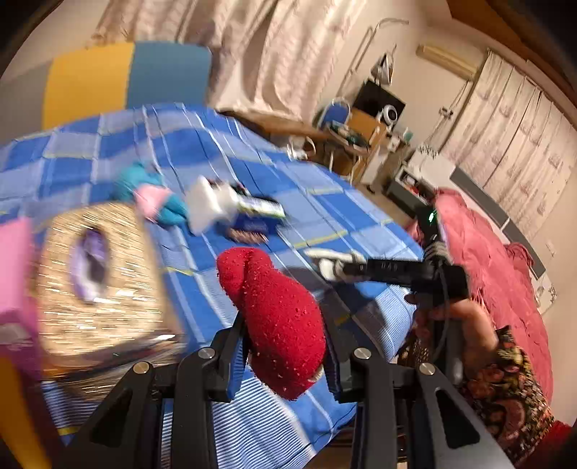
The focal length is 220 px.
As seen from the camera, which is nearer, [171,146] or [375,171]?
[171,146]

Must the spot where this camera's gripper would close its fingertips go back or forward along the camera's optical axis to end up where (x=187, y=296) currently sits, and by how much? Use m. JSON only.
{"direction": "forward", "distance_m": 0.117}

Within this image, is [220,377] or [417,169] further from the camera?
[417,169]

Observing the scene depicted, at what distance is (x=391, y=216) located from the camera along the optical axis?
2.123m

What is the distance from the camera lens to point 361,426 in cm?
4.3

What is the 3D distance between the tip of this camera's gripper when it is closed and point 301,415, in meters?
0.154

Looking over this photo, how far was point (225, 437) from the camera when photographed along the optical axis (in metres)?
0.148

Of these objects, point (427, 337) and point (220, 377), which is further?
point (427, 337)

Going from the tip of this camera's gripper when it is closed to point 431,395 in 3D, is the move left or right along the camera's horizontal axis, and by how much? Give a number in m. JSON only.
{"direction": "right", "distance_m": 0.046}

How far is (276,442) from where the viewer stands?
0.527 ft

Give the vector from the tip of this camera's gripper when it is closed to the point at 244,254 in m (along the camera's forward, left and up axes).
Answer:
(0.000, 0.023, 0.033)

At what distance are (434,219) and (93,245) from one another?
351 mm

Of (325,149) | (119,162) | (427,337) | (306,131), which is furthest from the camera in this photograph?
(325,149)

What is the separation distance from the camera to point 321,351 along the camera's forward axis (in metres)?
0.078

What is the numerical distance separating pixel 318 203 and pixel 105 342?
52.3cm

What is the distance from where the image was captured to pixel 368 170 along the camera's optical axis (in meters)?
2.139

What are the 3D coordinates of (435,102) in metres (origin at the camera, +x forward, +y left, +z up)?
(1.830, -1.918, 1.885)

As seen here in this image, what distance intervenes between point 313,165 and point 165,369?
79.0cm

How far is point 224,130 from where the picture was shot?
64.5 centimetres

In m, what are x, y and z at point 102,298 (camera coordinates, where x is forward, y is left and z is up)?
(0.114, 0.126, -0.032)

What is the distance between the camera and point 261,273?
0.358 ft

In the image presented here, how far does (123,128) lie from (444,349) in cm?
93.3

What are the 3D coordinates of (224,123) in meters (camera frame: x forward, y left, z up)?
(0.683, 0.211, 0.462)

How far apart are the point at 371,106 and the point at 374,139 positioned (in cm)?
50.7

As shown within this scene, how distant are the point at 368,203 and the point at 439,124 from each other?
256.0 centimetres

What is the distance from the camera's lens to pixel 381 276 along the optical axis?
0.246m

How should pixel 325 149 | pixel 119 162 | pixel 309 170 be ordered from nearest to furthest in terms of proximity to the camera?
pixel 119 162, pixel 309 170, pixel 325 149
